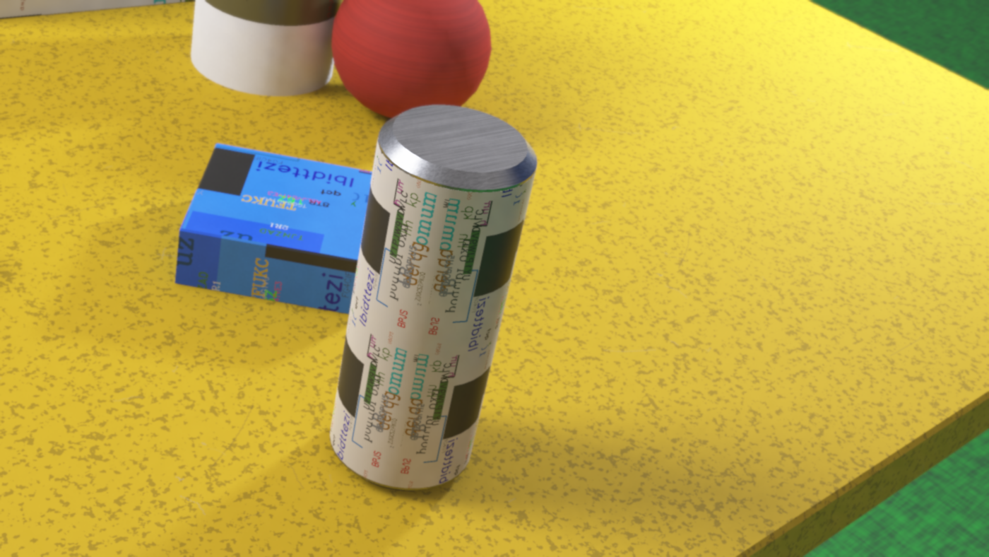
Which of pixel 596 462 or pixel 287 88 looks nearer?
pixel 596 462

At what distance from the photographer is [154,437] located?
21.48 inches

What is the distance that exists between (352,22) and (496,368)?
22.2cm

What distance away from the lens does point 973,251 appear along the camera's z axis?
0.785 meters

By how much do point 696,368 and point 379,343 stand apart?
0.186m

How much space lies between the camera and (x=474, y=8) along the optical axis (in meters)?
0.761

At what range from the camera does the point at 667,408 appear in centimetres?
61.9

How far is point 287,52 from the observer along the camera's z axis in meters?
0.774

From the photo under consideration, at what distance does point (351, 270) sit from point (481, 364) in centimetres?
11.6

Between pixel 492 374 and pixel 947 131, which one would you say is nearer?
pixel 492 374

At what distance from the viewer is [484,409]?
0.596 metres

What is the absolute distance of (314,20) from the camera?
77.2 cm

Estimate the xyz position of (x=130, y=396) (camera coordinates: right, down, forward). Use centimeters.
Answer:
(-13.6, 4.4, 56.2)

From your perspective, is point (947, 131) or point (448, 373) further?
point (947, 131)

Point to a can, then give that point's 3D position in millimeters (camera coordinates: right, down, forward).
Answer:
(429, 293), at (-21, 5, 495)

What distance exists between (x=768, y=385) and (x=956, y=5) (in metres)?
3.104

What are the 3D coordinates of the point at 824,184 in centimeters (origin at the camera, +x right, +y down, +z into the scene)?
(18.0, -5.1, 81.9)

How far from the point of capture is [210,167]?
25.90 inches
